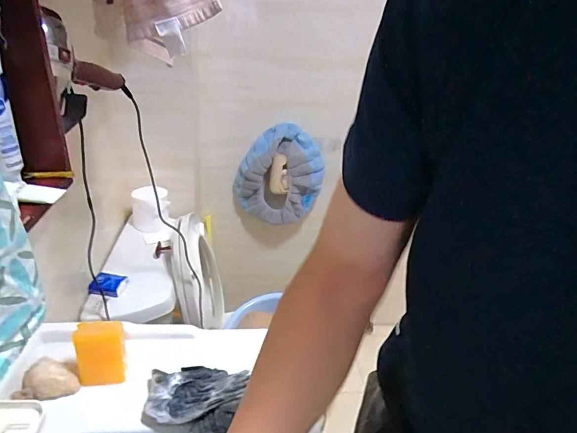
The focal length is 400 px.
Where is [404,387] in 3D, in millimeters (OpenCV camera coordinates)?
(145, 212, 494)

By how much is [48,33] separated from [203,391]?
546mm

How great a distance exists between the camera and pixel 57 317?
87.1cm

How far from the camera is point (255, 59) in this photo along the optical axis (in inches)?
55.56

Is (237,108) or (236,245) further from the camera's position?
(236,245)

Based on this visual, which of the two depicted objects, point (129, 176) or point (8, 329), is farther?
point (129, 176)

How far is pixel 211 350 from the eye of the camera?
70.9cm

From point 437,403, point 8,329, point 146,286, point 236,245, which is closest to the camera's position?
point 8,329

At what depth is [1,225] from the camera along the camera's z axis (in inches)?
11.46

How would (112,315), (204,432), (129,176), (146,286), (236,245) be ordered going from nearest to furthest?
(204,432)
(112,315)
(146,286)
(129,176)
(236,245)

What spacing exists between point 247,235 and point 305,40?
2.557ft

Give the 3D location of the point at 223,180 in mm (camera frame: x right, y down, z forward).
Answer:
(-244, -137, 1494)

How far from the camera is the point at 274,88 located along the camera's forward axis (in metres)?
1.51

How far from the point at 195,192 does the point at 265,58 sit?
1.785ft

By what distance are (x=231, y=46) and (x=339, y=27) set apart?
45.1 centimetres

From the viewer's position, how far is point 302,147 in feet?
4.71

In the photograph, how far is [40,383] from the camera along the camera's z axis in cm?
58.1

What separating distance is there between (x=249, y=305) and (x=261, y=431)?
1020mm

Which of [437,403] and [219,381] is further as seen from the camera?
[219,381]

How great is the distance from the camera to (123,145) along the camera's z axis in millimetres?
1131

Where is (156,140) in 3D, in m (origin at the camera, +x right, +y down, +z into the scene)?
(-0.408, -0.235, 1.228)

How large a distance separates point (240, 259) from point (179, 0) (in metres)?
1.21

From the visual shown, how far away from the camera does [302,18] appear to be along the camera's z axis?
142.6 centimetres
